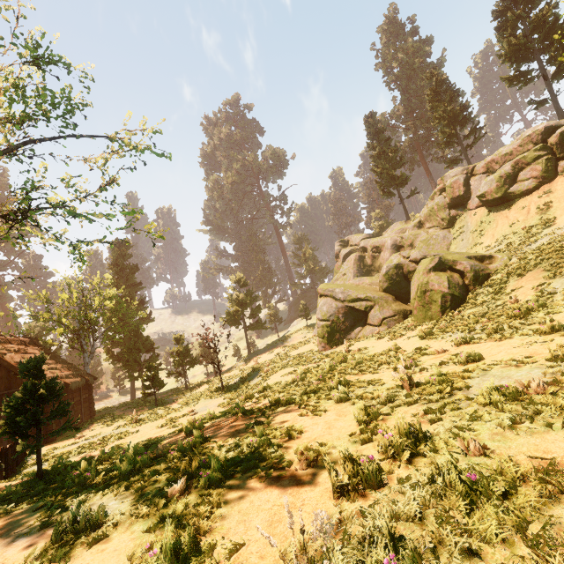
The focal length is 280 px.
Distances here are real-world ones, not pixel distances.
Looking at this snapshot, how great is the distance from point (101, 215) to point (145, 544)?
10.3 m

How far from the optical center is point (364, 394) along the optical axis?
293 inches

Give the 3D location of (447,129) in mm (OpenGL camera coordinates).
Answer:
(18896, 17486, -32250)

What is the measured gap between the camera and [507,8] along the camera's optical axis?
25.4 meters

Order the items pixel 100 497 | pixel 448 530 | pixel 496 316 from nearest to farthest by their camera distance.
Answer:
pixel 448 530 < pixel 100 497 < pixel 496 316

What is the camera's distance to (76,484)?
20.9 feet

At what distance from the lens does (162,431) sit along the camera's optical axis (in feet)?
46.7

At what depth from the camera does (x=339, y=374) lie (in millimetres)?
11164

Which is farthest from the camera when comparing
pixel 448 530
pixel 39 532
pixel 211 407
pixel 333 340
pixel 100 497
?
pixel 333 340

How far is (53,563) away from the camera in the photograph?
3623 mm

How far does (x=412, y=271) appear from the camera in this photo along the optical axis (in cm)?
1980

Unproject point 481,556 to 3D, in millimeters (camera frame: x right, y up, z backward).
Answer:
(1598, -2198, -2258)

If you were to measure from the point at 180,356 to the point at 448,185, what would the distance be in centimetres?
3180

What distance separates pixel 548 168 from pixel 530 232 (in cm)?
481

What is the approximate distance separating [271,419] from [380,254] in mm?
27447

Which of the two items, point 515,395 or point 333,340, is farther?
point 333,340

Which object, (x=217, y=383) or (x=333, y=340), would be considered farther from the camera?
(x=217, y=383)

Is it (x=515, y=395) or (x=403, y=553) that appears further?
(x=515, y=395)

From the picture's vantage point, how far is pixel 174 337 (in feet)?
105

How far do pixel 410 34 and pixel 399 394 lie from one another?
6730 cm

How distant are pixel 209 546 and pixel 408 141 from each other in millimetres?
57187

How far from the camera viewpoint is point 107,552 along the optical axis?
356 cm

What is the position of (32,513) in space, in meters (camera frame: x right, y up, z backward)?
(-4.77, -4.42, -5.39)
